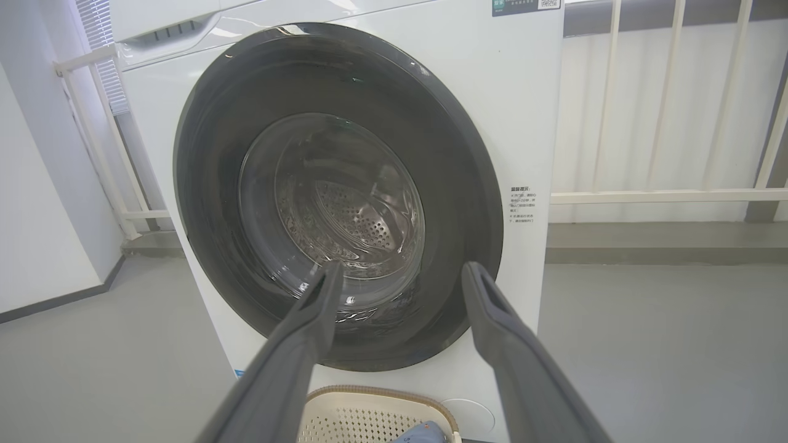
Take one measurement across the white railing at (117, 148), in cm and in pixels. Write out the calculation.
Physical size: about 76.7 cm
Opposite edges: (84, 55), (143, 218)
Size in the image = sqrt((143 - 84)^2 + (218 - 55)^2) = 173 px
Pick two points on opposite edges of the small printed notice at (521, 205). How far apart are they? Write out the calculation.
Physical size: about 4.4 cm
Opposite edges: (521, 222), (523, 186)
Size in the image = sqrt((523 - 521)^2 + (222 - 186)^2) = 36 px
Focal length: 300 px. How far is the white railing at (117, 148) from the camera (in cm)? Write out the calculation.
Depth = focal length * physical size / size in the image = 300 * 76.7 / 173 = 133.0 cm
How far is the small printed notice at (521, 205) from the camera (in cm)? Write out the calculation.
Depth = focal length * physical size / size in the image = 300 * 4.4 / 36 = 36.7 cm
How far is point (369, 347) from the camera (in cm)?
43.7
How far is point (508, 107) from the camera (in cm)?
32.0
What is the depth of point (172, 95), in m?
0.412
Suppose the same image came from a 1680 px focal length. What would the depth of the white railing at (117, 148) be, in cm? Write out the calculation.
Depth = focal length * physical size / size in the image = 1680 * 76.7 / 173 = 744.8 cm
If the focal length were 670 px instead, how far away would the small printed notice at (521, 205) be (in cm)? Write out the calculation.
Depth = focal length * physical size / size in the image = 670 * 4.4 / 36 = 81.9 cm
